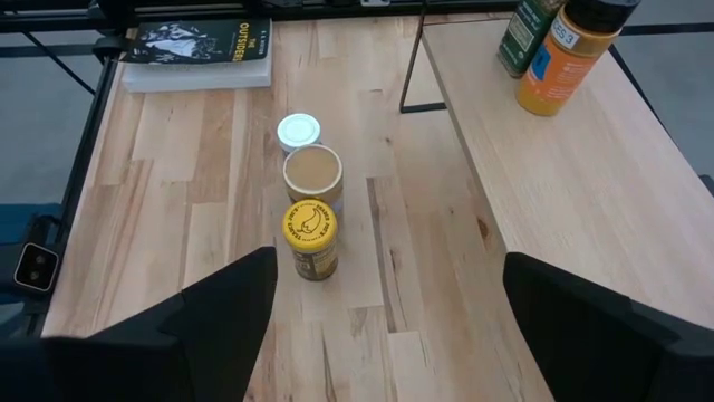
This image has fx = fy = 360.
Question: Imagine looking back at the camera from the far side of the scene. Would the yellow-lidded jar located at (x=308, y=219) be on your right or left compared to the black lid?
[A] right [B] left
Answer: A

Question: After turning the image a quarter turn clockwise, would the black lid sit above or below the yellow-lidded jar?
[A] above [B] below
Answer: B

Question: Taking the top-left corner as the origin, which would have the minimum y pixel coordinate, the yellow-lidded jar or the black lid?
[A] the yellow-lidded jar [B] the black lid
Answer: B

